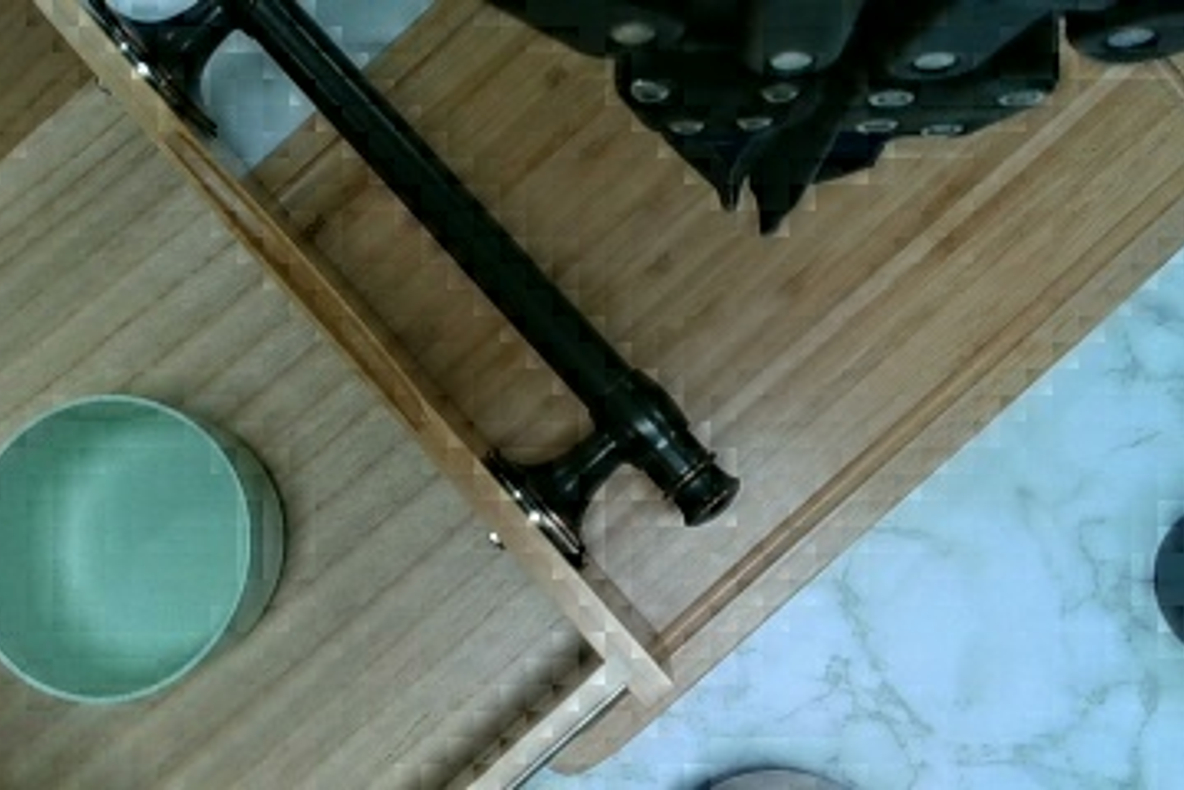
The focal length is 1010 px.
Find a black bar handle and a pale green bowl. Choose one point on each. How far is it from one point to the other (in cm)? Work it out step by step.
Black bar handle: pixel (485, 261), depth ≈ 36.7 cm
Pale green bowl: pixel (113, 544), depth ≈ 41.5 cm
Offset in the image plane ≈ 19.0 cm
Depth offset = 41.5 − 36.7 = 4.8 cm
Distance = √(offset in the image plane² + depth offset²) = √(19.0² + 4.8²) = 19.6 cm
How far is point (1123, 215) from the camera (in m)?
0.422
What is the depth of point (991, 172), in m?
0.428
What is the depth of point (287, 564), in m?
0.417
